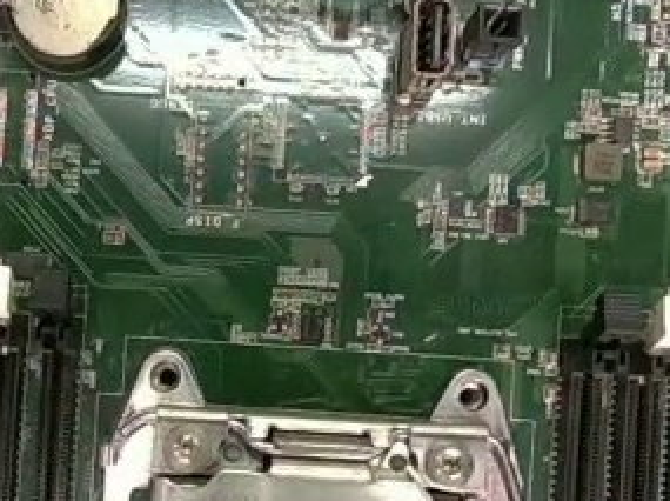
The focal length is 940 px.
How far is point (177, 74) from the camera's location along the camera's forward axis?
175 millimetres

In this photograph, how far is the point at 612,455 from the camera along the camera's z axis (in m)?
0.172

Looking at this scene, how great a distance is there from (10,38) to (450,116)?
0.082 metres

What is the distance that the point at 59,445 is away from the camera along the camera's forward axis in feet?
0.527

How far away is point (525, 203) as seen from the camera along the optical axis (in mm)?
180

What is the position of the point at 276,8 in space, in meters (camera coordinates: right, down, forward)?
(-0.011, -0.044, 0.179)

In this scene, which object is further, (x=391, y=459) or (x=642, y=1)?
(x=642, y=1)

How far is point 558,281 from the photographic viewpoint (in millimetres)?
178

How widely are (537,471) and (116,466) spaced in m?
0.076

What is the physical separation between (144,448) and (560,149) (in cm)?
9.4

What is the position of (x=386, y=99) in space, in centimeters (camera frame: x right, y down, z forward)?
(0.9, -2.7, 17.9)

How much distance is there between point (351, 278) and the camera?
0.174 m

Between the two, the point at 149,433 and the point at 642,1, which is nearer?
the point at 149,433

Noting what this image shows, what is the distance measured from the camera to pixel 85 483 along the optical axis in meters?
0.161

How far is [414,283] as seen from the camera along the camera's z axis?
17.5cm

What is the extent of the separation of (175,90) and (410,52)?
4.3 centimetres

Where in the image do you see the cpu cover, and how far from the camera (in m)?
(302, 492), 0.160 m
